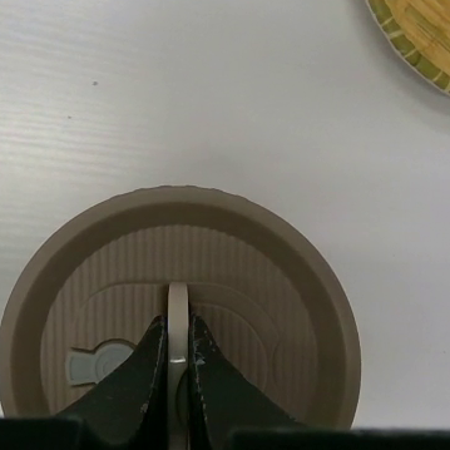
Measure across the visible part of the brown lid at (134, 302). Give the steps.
Actual span ≈ 10.4 cm
Endpoints: (10, 298), (350, 310)
Apparent span = √((350 - 10)² + (310 - 298)²) = 340 px
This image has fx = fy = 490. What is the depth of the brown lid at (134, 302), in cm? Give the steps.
Depth = focal length · actual span / apparent span = 490 · 10.4 / 340 = 15.0 cm
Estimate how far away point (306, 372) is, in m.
0.152
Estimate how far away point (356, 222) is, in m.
0.275
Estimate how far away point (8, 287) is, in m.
0.246
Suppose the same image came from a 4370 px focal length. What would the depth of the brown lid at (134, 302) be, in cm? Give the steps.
Depth = focal length · actual span / apparent span = 4370 · 10.4 / 340 = 133.7 cm
